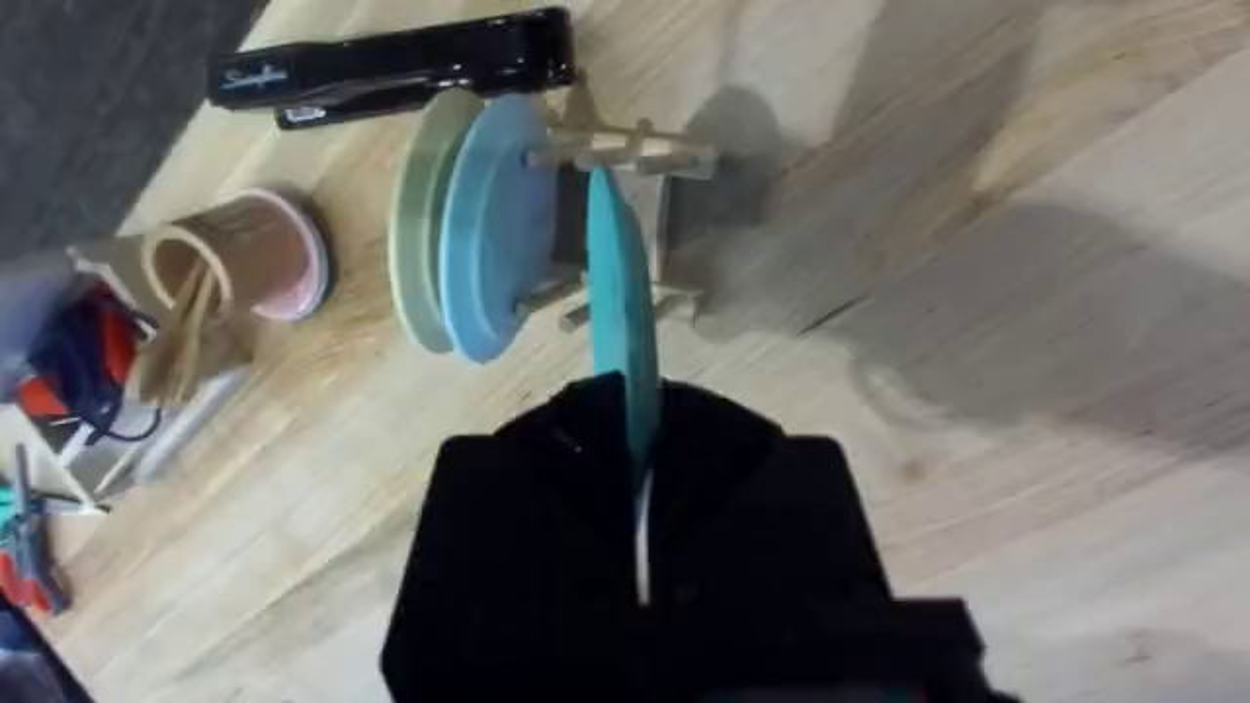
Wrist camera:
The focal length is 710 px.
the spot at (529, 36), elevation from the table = 23 millimetres.
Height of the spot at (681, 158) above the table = 15 millimetres.
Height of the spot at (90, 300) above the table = 43 millimetres.
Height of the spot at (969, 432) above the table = 0 millimetres.
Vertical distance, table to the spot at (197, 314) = 75 millimetres.
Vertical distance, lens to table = 334 millimetres.
